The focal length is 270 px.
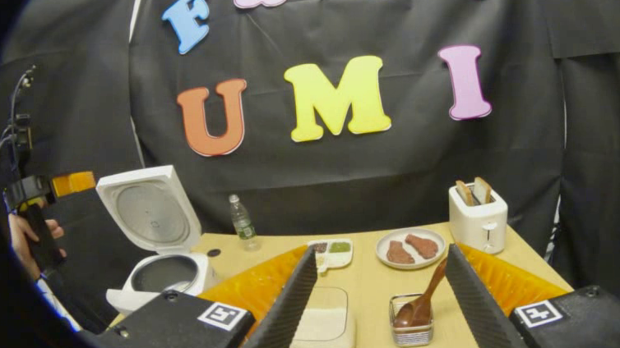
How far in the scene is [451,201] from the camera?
0.697m

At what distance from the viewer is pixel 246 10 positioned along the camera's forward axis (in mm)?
852

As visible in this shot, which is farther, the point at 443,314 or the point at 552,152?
the point at 552,152

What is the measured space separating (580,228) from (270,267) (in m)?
1.225

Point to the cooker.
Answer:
[158,273]

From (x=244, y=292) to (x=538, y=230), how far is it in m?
1.301

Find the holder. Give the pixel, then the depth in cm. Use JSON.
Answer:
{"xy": [412, 333], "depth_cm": 35.8}

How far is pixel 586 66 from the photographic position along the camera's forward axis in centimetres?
46.0

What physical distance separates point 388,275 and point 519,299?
0.627 meters

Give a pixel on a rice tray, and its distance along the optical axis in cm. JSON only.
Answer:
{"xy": [325, 327], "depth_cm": 47.7}

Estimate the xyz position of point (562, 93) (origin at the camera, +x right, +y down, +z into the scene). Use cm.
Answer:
(102.0, -36.0, 65.9)

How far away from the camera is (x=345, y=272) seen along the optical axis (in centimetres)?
68.5

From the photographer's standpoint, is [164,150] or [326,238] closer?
[326,238]

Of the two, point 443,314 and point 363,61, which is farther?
point 363,61

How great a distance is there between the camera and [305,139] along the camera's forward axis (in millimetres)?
943

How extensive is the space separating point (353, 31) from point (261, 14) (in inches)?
15.11

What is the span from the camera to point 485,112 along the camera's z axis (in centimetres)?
77.8

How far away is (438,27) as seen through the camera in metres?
0.756

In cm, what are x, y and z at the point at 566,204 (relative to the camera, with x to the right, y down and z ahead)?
(107.2, 19.9, 72.8)

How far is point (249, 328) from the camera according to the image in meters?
0.076
